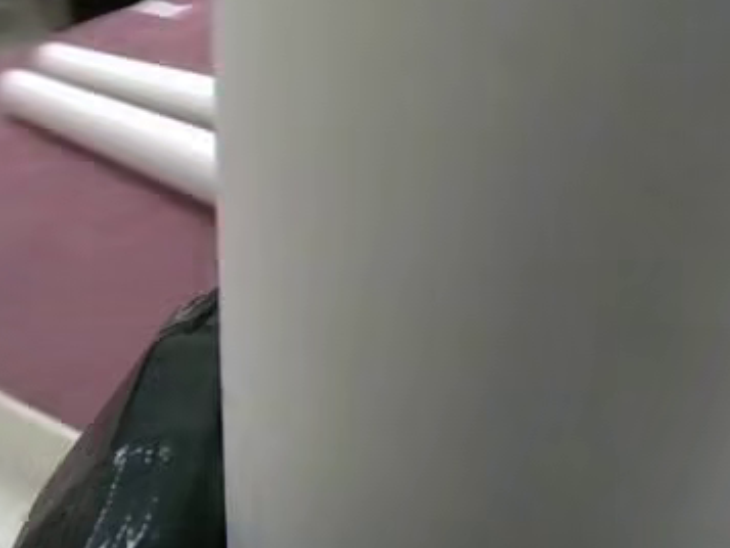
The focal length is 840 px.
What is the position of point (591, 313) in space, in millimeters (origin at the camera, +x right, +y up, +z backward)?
(18, -3, -66)

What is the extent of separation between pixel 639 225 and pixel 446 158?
16mm

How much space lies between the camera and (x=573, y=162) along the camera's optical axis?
62 millimetres

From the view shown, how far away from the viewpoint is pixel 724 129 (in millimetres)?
62

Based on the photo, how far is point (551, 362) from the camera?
68 millimetres

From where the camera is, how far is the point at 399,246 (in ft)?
0.217

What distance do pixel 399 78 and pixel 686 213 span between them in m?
0.024

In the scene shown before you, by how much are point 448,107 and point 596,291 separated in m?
0.019

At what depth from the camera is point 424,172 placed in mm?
64

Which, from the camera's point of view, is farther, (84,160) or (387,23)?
(84,160)

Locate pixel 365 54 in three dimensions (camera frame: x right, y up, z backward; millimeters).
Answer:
(0, 17, -63)

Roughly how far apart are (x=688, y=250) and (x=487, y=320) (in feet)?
0.054

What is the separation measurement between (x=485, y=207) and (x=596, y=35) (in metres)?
0.015

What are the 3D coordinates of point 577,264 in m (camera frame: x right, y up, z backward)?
(0.017, 0.001, -0.065)

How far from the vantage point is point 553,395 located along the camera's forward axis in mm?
68

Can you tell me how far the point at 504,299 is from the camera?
66mm

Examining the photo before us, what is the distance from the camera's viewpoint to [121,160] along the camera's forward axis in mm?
415

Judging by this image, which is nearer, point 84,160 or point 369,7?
point 369,7

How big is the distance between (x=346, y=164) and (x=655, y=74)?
2.4cm

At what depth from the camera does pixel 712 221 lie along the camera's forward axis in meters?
0.065
